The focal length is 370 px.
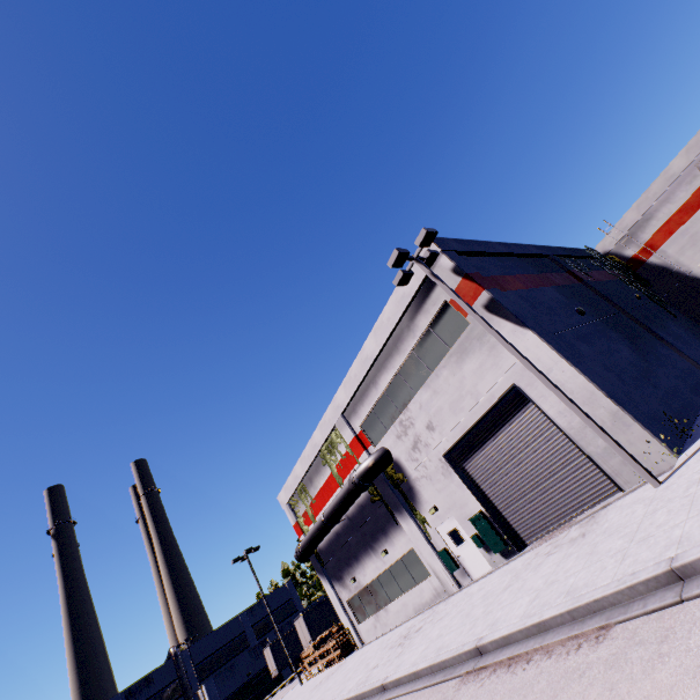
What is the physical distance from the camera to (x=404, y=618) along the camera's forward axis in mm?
20239

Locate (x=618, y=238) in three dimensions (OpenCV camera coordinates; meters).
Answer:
(20.75, -8.56, 27.87)

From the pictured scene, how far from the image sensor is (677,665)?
420 centimetres

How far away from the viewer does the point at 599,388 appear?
11.3m

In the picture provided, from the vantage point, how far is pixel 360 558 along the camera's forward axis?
73.6 feet

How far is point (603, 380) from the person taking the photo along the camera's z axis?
11812mm

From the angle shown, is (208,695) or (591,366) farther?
(208,695)

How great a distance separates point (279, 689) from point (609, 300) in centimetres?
5072

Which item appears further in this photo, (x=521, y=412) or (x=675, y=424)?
(x=521, y=412)

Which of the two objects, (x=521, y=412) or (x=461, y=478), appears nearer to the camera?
(x=521, y=412)

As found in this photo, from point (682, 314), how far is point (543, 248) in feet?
42.2

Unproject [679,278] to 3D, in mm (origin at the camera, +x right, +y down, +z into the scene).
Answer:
(23572, -5114, 25752)

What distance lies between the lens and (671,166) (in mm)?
24933

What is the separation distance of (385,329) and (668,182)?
2448cm

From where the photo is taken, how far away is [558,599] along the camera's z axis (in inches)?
293

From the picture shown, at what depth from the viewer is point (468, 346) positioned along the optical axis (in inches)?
577

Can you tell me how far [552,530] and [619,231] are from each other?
25.0m

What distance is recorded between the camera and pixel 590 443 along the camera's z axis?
38.9 ft

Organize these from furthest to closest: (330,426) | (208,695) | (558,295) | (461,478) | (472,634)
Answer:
(208,695)
(330,426)
(558,295)
(461,478)
(472,634)

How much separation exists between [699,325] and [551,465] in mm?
21695

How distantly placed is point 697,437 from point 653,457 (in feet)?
4.59

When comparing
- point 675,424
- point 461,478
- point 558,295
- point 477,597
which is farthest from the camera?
point 558,295

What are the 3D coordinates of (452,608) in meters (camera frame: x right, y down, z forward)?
(3.86, 9.56, 13.84)
